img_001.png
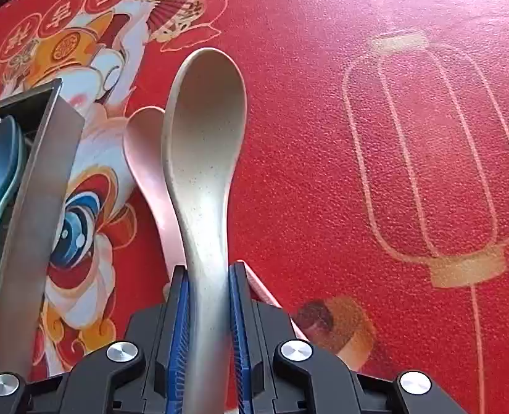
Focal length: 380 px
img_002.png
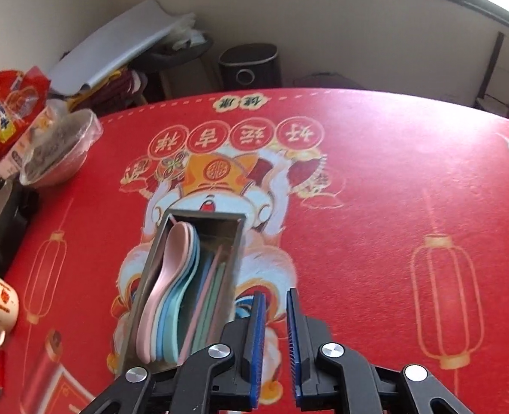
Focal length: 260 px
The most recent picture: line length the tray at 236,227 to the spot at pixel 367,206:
16 cm
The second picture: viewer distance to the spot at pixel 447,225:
26 cm
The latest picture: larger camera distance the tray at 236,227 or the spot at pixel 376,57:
the spot at pixel 376,57
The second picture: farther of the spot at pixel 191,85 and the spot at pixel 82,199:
the spot at pixel 191,85
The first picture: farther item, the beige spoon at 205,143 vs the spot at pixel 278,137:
the spot at pixel 278,137
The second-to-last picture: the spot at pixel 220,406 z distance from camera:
11 cm
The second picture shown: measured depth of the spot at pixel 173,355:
22 cm
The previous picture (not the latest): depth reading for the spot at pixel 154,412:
6 cm
